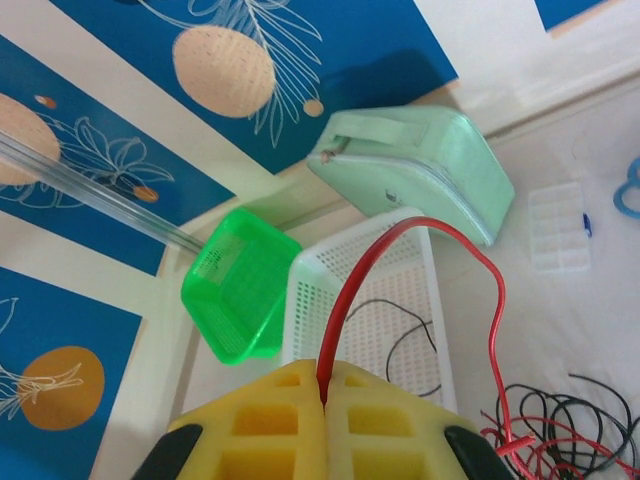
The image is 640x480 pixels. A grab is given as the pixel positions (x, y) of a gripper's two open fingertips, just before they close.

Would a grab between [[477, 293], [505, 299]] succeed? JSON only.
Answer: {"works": false, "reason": "slips"}

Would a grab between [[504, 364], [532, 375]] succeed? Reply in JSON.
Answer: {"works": false, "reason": "misses"}

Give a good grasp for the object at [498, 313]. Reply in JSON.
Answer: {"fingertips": [[482, 352], [508, 358]]}

